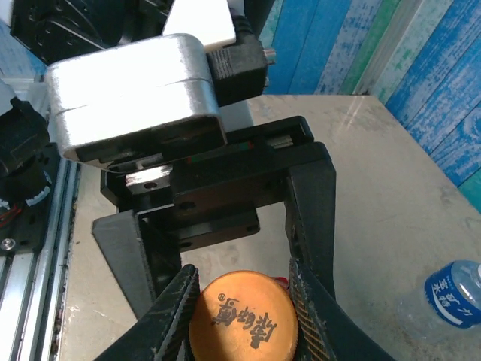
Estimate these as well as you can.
Operator: Taking x as the pixel column, increasing rightward, which object would argmax over x return: the bottle near column 441, row 310 or the orange cap near column 244, row 320?
Robot: the bottle
Operator: To bring the camera into contact with one of the bottle near column 441, row 310 or the orange cap near column 244, row 320, which needs more travel?
Robot: the bottle
Operator: If a tool must reach the orange cap near column 244, row 320 from the side not facing the bottle near column 441, row 310, is that right or left, from the camera's view?
Robot: left
Operator: Dragging both straight at the camera, does the orange cap near column 244, row 320 reach it after the bottle near column 441, row 310?
Robot: no
